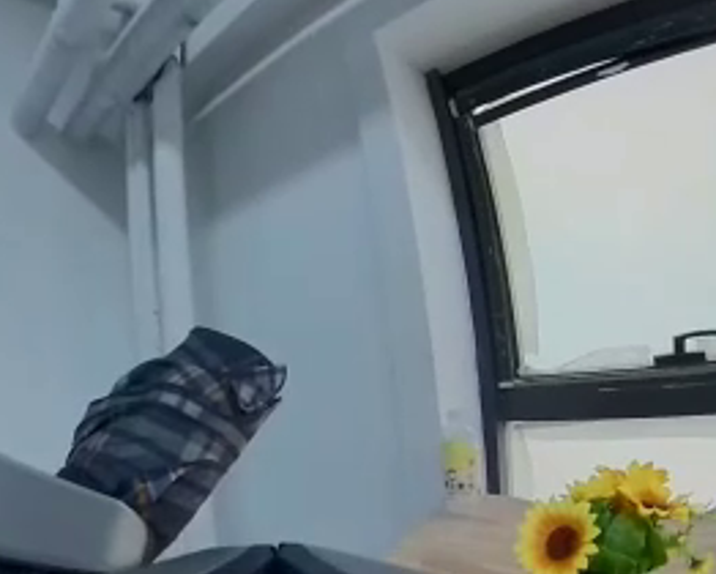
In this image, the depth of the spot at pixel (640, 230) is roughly 90 cm.
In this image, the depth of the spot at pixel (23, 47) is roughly 121 cm.
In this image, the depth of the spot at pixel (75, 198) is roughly 129 cm.
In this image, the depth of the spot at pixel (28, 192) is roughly 116 cm.
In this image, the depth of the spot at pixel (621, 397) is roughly 85 cm.
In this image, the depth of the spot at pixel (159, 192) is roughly 107 cm.
